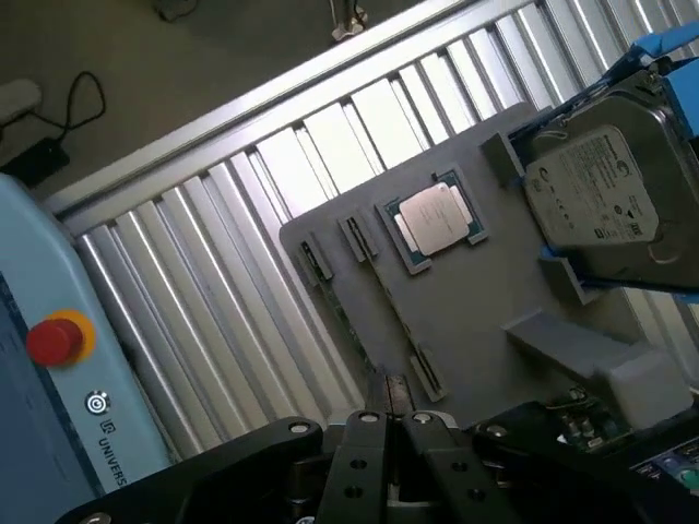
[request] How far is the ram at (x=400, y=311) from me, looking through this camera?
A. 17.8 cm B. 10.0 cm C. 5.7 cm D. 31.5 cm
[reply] D
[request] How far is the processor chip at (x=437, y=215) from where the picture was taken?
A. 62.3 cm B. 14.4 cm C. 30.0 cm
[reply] C
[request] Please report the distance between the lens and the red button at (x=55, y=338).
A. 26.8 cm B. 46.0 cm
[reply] A
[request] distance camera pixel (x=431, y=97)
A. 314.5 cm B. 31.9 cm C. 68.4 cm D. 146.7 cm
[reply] B
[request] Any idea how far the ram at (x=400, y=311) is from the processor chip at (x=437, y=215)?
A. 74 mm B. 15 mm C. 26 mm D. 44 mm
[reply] A
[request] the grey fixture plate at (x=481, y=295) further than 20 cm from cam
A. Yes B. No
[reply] A
